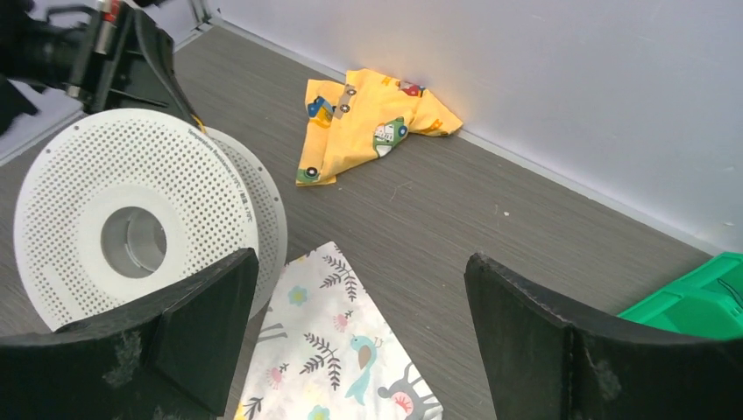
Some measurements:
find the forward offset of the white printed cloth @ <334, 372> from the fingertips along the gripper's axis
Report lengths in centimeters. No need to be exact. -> 6
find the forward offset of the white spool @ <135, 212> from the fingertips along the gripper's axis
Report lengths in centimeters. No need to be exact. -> 11
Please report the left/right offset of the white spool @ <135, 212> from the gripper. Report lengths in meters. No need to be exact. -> left: 0.18
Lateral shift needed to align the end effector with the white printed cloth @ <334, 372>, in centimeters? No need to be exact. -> left: 4
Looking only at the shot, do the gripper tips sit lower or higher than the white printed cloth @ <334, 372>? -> higher
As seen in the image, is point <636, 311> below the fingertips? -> yes
